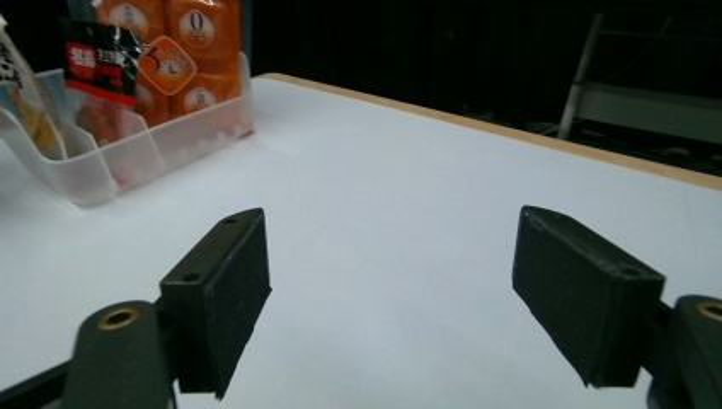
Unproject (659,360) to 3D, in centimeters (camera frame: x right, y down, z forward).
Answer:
(5.3, 2.7, 6.4)

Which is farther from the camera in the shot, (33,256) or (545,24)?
(545,24)

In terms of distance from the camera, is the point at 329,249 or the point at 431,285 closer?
the point at 431,285

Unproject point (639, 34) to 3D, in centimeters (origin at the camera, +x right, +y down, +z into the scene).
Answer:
(106.6, -65.1, 139.6)

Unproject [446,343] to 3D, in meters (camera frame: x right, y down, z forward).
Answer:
(0.050, 0.078, 0.210)

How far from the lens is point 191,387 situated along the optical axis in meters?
0.070

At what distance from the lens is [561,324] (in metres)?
0.082

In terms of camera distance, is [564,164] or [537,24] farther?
[537,24]

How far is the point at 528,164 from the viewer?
37.8 centimetres

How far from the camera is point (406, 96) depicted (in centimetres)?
176.8

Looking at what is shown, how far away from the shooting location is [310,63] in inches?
61.90

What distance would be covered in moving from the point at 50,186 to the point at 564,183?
1.640 ft

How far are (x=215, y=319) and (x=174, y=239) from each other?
0.260 meters

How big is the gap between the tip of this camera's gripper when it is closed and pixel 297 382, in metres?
0.125

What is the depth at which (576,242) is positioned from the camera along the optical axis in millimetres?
79

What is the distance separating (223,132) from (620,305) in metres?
0.429

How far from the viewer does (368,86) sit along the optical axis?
1.804 meters

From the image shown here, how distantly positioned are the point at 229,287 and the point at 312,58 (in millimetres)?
1631

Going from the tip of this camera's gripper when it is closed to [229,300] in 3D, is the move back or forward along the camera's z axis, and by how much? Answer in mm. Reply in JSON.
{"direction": "back", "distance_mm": 37}

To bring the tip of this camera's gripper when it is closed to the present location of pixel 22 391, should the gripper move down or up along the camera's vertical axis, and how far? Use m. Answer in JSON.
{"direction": "down", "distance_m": 0.020}

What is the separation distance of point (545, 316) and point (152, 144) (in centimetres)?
37.8

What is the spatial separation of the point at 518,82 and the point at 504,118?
228 millimetres

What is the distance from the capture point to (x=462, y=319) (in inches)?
8.79

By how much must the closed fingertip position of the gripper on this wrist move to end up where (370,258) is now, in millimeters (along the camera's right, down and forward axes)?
(-1, 30, 158)

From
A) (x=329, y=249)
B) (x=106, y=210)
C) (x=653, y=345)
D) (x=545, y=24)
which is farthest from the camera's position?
(x=545, y=24)

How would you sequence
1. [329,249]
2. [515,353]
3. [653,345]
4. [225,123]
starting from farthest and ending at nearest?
[225,123], [329,249], [515,353], [653,345]

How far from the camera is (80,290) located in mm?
254
